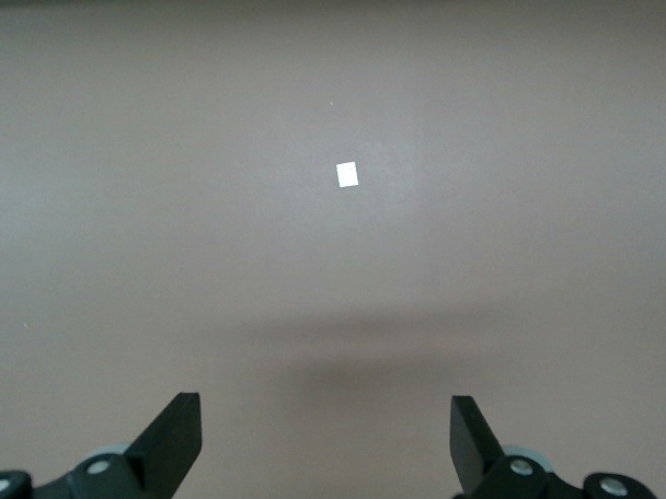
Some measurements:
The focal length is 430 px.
Figure out the three-component gripper-frame offset to the white square near (346, 172).
A: 0 mm to the right / 120 mm up / 397 mm forward
B: 0 mm to the right / 120 mm down / 397 mm forward
-> A
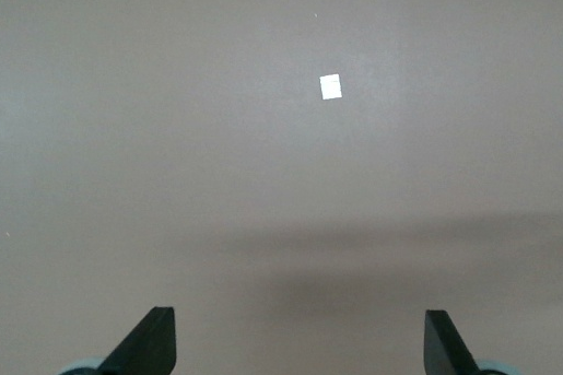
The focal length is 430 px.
Figure out the three-component gripper-frame offset to the white square near (330, 84).
A: 13 mm to the right / 122 mm up / 394 mm forward
B: 13 mm to the right / 122 mm down / 394 mm forward
-> A
